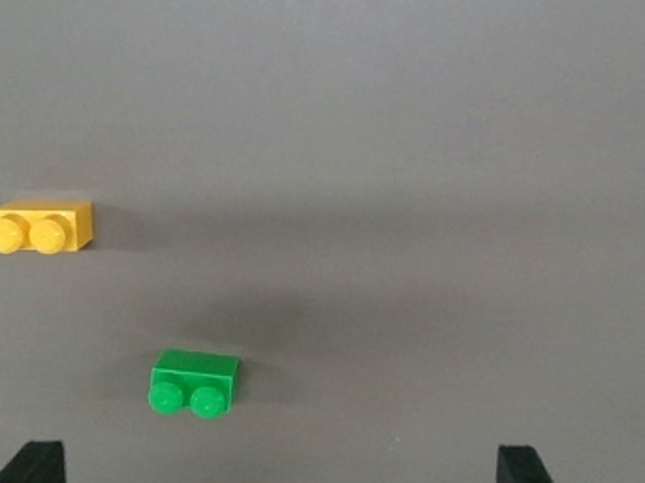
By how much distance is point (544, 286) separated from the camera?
0.588 metres

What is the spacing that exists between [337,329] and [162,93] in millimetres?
233

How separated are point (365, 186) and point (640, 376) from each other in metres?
0.280

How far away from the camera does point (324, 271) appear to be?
1.921ft

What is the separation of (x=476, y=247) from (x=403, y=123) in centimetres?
11.6

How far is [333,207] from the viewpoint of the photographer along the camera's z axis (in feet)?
1.876

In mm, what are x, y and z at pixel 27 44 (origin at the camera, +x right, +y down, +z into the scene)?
(-222, -149, 539)

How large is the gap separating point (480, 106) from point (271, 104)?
16.0 cm

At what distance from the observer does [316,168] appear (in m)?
0.564

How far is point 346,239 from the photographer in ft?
1.899

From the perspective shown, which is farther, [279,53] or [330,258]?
[330,258]

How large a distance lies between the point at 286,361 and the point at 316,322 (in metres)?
0.042

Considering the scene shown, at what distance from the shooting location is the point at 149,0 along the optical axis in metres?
0.531

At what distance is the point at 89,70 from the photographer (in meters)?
0.545

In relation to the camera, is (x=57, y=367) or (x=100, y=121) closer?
(x=100, y=121)

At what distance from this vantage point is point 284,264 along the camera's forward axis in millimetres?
584

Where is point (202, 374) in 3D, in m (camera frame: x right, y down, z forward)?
(-0.092, 0.102, 0.570)

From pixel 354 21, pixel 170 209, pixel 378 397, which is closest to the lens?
pixel 354 21

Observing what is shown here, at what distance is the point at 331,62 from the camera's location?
0.542 metres

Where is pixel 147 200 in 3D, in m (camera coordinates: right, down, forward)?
(-0.137, -0.033, 0.571)

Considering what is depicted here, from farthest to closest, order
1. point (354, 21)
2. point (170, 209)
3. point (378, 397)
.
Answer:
point (378, 397) → point (170, 209) → point (354, 21)

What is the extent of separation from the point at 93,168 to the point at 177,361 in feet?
0.543
